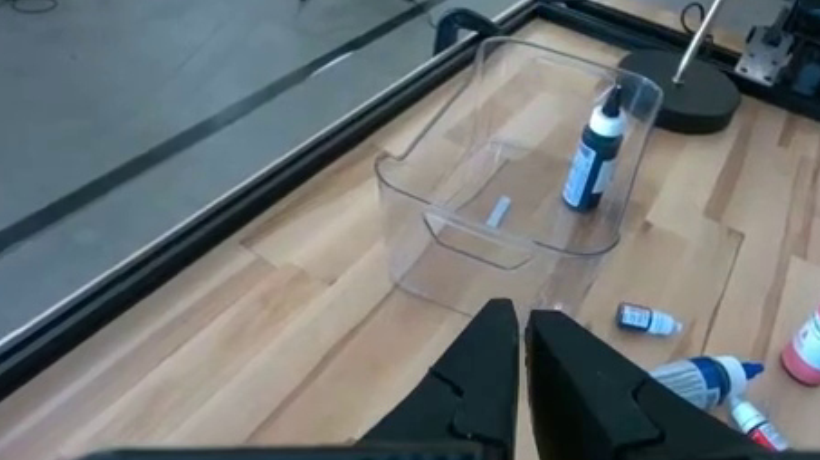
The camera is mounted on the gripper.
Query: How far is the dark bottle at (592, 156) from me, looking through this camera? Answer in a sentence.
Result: The estimated depth of the dark bottle at (592, 156) from the camera is 50.0 cm.
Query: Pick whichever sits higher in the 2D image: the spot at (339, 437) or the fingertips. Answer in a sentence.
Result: The fingertips are higher in the 2D image.
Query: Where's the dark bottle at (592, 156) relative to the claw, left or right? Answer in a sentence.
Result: Relative to my fingers, the dark bottle at (592, 156) is on my right.
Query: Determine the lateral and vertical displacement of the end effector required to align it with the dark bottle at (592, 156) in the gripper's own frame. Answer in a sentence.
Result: The sideways and vertical offset from the gripper's axis to the dark bottle at (592, 156) is 9.0 cm right and 6.0 cm down.
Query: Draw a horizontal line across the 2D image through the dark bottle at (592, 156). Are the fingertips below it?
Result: Yes.
